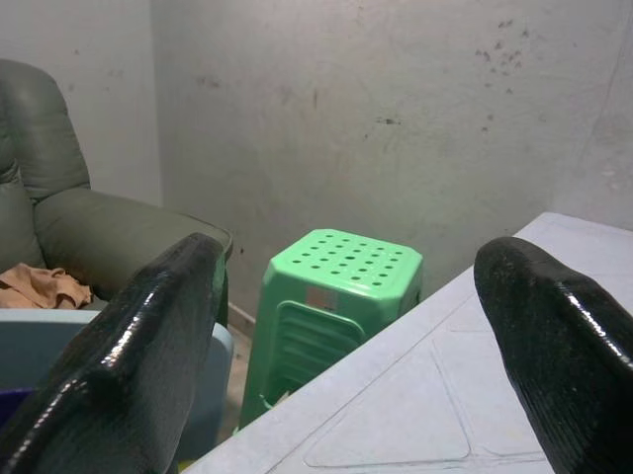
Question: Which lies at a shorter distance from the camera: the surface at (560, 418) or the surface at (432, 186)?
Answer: the surface at (560, 418)

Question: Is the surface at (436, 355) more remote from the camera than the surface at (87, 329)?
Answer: yep

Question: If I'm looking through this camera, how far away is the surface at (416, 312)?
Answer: 334 mm

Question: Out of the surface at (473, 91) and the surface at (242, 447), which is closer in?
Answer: the surface at (242, 447)

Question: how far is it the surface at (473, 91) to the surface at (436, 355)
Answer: 688 mm

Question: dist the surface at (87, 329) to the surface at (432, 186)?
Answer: 879 mm

